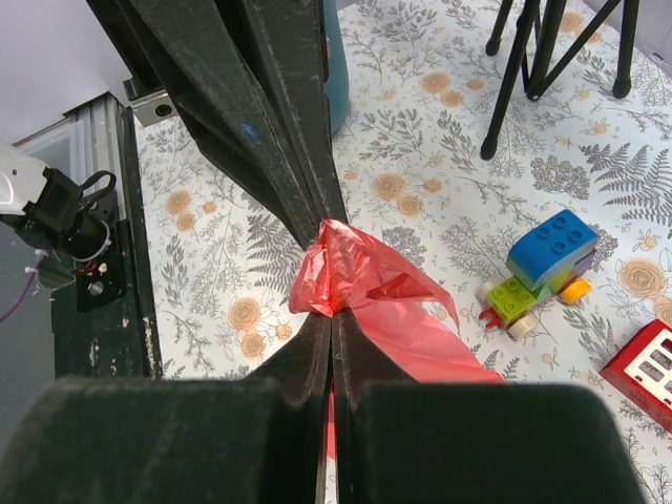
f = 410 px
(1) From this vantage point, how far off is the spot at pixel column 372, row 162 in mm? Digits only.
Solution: 546
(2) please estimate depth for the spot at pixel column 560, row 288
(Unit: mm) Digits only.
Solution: 399
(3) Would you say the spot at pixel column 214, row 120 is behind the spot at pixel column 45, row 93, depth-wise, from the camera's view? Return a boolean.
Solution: False
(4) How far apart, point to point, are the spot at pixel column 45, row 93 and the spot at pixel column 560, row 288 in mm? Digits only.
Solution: 845
